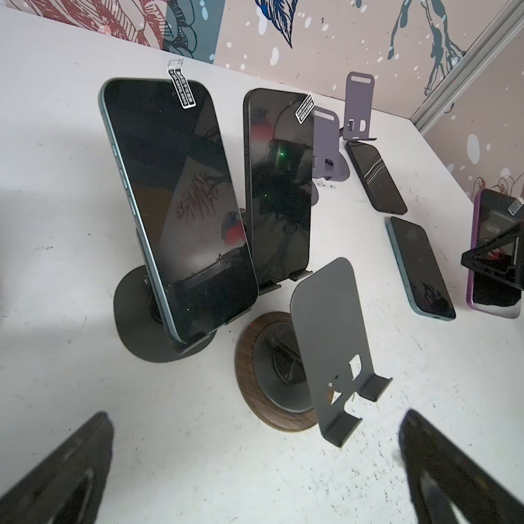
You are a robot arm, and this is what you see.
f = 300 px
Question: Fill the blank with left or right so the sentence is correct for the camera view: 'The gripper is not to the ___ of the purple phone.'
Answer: right

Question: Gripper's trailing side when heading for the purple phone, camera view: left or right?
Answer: left

